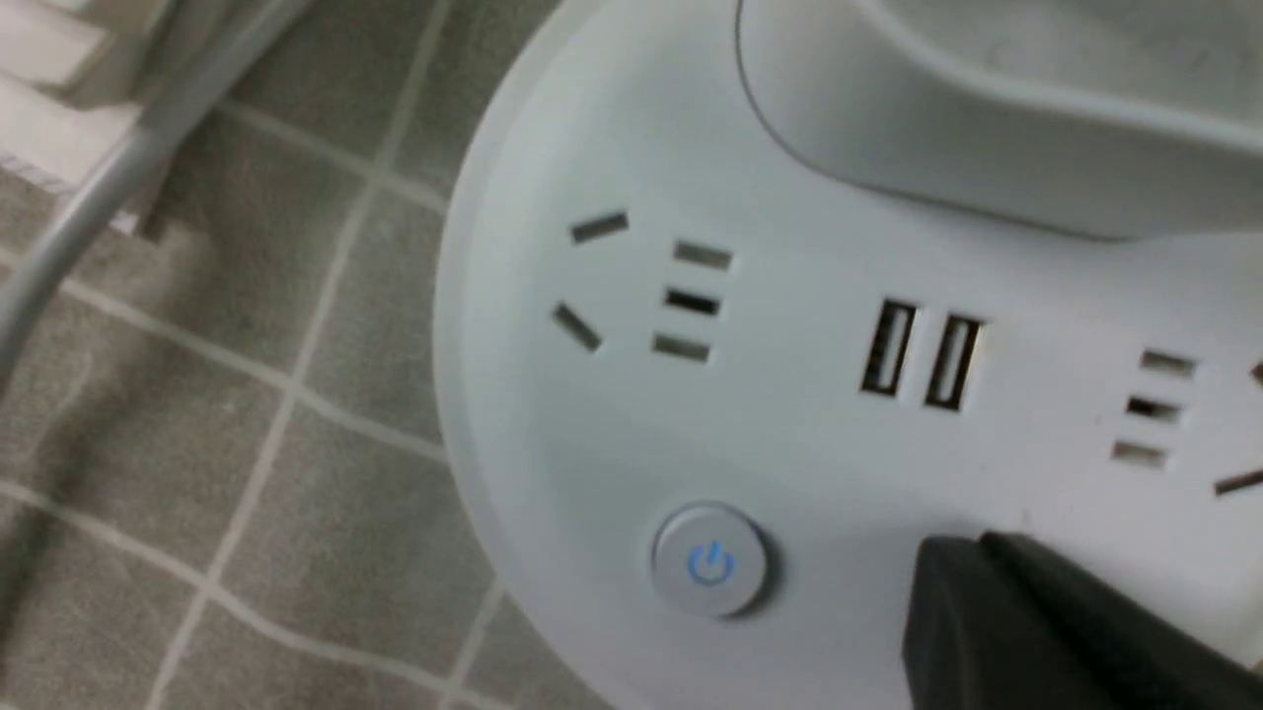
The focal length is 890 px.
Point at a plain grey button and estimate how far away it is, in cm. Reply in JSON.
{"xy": [707, 548], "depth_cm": 11.9}
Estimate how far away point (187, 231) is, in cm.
14.8
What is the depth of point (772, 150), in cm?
11.5
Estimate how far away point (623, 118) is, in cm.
11.5
